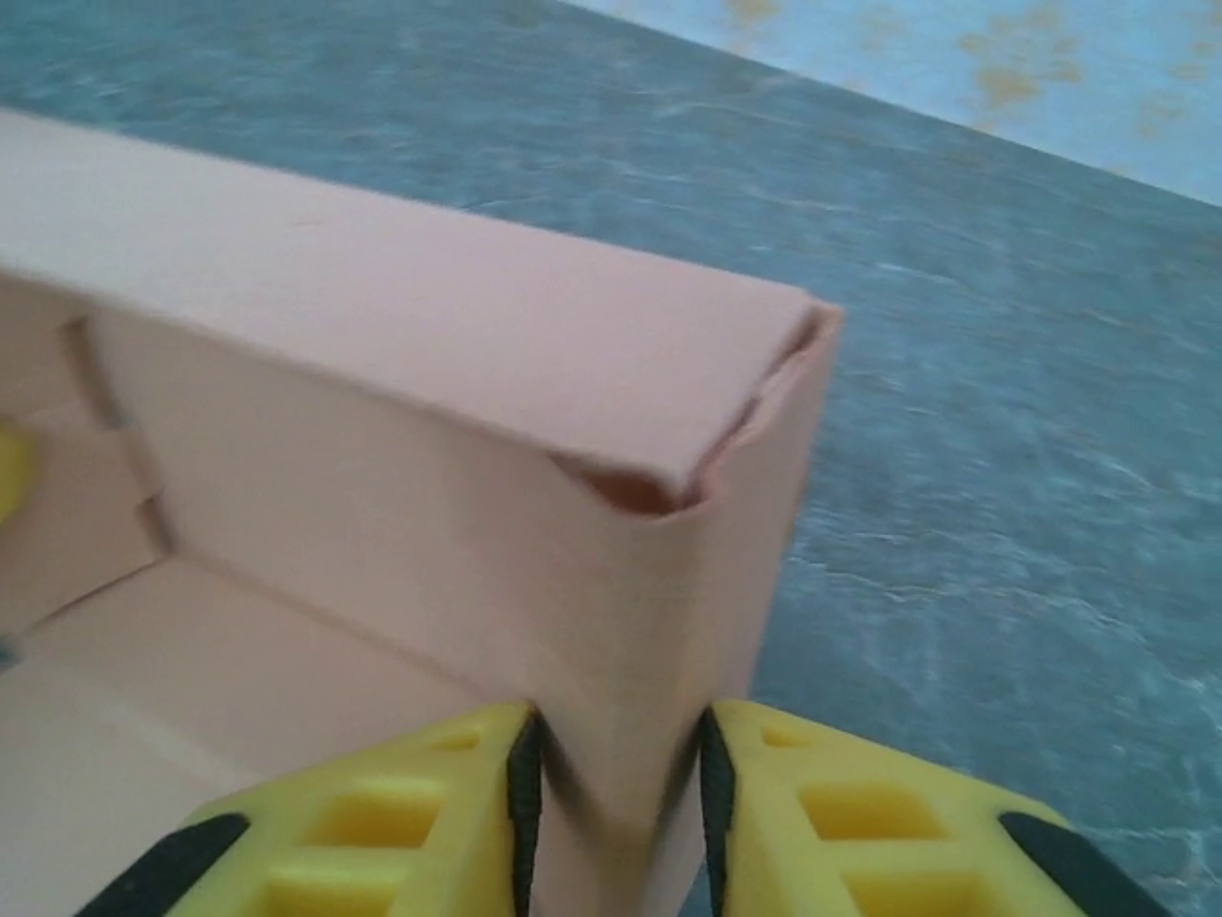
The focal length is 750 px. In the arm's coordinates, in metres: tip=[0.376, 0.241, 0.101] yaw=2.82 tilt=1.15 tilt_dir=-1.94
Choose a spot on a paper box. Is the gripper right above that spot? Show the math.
Paper box: pixel (382, 306)
Spot straight below the gripper: (621, 733)
Gap right in the image ≈ -0.034 m
Gap up in the image ≈ 0.040 m
Image right, in the arm's axes = (cos(yaw), sin(yaw)) = (cos(2.82), sin(2.82)) = (-0.949, 0.316)
Image up, in the arm's axes = (-sin(yaw), cos(yaw)) = (-0.316, -0.949)
Move = gap right · image right + gap up · image up = -0.034 · (-0.949, 0.316) + 0.040 · (-0.316, -0.949) = (0.020, -0.049) m
New position = tip + move = (0.376, 0.241) + (0.020, -0.049) = (0.396, 0.192) m
Distance to move = √(0.020² + (-0.049)²) = 0.053 m
Lined up (within 0.02 m)? 0.053 ≥ 0.02, so no
